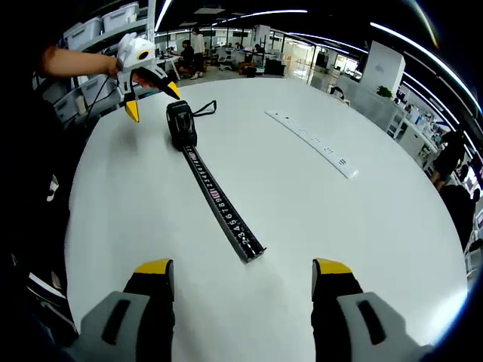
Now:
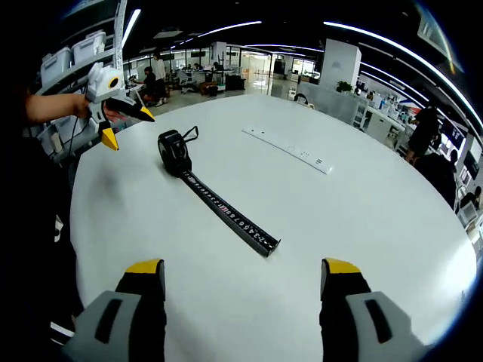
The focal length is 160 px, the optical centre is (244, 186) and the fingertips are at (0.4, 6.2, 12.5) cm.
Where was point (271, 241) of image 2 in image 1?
[255, 246]
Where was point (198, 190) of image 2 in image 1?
[195, 168]
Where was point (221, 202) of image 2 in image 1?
[215, 186]
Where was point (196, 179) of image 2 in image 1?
[197, 156]
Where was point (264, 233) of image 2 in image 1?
[251, 234]
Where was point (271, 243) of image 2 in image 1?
[255, 248]
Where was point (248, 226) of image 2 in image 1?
[235, 221]
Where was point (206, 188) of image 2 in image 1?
[204, 168]
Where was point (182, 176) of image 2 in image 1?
[184, 150]
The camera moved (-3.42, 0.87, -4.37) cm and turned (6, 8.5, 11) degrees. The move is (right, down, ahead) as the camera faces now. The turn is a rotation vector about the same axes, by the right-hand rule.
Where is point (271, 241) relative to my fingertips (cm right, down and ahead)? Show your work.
Same point in image 1: (255, 246)
Lens distortion: small
With the camera's turn undone = (255, 246) rotated by (-6, -8.5, -11) degrees = (245, 264)
Disparity in x = 245 - 271 = -26 px
Pixels from centre = 245 - 244 = 1 px
Depth = (focal length × move right - pixels from centre × move ahead) / disparity = (160 × (-3.42) - 1 × (-4.37)) / (-26) = (-547.2 - (-4.37)) / (-26) = -542.83 / (-26) = 20.9 cm
Right of the camera ≈ 3.7 cm
Down from the camera ≈ 7.7 cm
Offset = (right, down, depth) - fingertips = (3.7, 7.7, 20.9) - (0.4, 6.2, 12.5) = (3.3, 1.5, 8.4) cm
Between the fingers? no
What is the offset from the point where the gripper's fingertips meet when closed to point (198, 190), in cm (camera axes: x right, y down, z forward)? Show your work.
Same point in image 1: (195, 168)
Lens distortion: small
With the camera's turn undone = (195, 168) rotated by (-6, -8.5, -11) degrees = (167, 197)
Disparity in x = 167 - 198 = -31 px
Pixels from centre = 167 - 244 = -77 px
Depth = (focal length × move right - pixels from centre × move ahead) / disparity = (160 × (-3.42) - (-77) × (-4.37)) / (-31) = (-547.2 - 336.49) / (-31) = -883.69 / (-31) = 28.5 cm
Right of the camera ≈ -8.4 cm
Down from the camera ≈ 0.8 cm
Offset = (right, down, depth) - fingertips = (-8.4, 0.8, 28.5) - (0.4, 6.2, 12.5) = (-8.8, -5.4, 16.0) cm
Between the fingers? no
